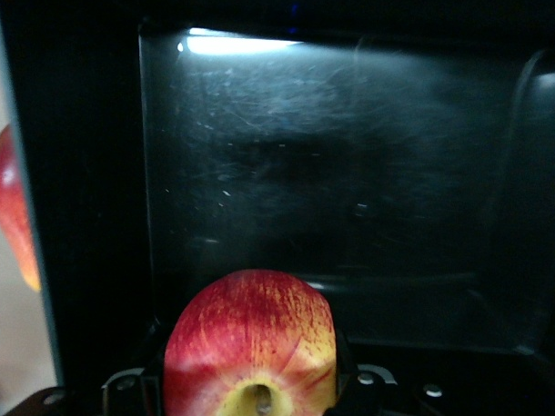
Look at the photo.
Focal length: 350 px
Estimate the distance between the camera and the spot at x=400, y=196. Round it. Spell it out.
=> twenty-three centimetres
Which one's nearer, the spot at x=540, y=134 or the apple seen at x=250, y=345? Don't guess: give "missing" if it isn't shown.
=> the apple seen at x=250, y=345
